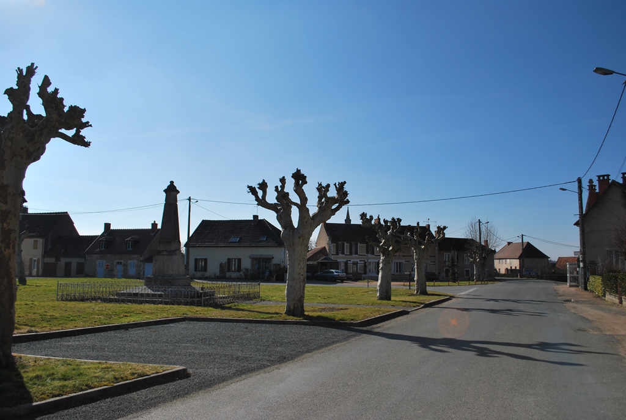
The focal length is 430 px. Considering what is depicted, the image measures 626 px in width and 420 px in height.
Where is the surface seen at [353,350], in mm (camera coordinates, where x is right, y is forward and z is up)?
(870, 9312, -2997)

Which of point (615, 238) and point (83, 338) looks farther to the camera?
point (615, 238)

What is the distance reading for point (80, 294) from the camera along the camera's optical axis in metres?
19.1

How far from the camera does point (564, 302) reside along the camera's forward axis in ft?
76.2

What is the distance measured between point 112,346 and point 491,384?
733 centimetres

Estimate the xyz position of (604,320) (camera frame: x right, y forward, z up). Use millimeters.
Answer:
(10255, 15312, -3874)

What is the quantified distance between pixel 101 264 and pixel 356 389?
54.5 meters

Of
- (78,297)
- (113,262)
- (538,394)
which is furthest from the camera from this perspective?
(113,262)

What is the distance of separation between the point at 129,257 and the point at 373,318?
4570 cm

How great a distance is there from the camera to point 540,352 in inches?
361

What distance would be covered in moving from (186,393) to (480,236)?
59.9m

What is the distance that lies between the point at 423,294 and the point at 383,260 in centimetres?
572

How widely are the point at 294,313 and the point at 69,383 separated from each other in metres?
8.81

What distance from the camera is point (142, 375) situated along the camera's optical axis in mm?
6438

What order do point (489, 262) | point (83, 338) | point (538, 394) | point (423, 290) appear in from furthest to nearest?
point (489, 262)
point (423, 290)
point (83, 338)
point (538, 394)

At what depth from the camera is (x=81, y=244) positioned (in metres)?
57.6

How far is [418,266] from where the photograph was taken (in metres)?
27.8

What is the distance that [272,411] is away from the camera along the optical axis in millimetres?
5277

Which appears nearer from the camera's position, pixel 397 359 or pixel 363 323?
pixel 397 359

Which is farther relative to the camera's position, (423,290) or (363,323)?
(423,290)

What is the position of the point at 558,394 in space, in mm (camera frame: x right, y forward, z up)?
(3467, 6145, -2599)

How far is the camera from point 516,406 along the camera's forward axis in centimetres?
561

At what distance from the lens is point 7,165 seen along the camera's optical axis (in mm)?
6586
